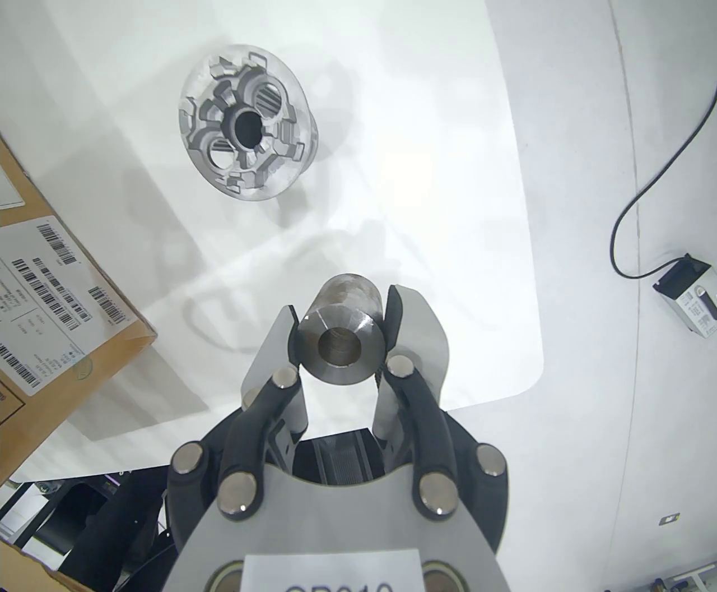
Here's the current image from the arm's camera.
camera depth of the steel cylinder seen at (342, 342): 4 in
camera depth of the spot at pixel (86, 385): 7 in
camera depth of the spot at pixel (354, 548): 2 in
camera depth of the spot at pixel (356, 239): 7 in
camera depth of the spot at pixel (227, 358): 9 in
